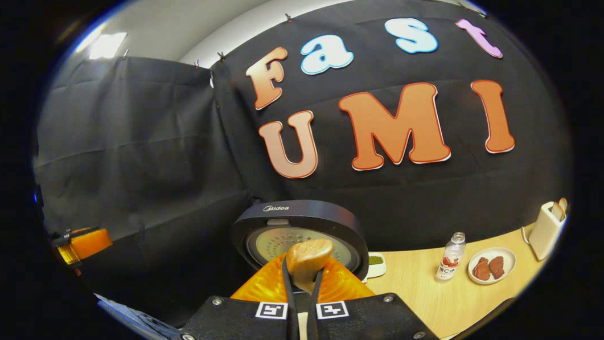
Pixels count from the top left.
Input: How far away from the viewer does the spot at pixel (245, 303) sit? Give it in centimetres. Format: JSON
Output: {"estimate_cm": 6.1}
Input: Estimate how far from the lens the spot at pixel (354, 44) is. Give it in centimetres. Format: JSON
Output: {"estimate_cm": 53.7}
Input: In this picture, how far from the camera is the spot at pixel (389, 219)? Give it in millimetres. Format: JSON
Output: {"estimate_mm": 616}
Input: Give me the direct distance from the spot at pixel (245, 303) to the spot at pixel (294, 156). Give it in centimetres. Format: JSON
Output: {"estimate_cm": 75.3}
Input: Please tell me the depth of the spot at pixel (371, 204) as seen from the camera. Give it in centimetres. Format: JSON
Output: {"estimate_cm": 64.8}
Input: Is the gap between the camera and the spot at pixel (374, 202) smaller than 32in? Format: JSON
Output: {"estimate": true}
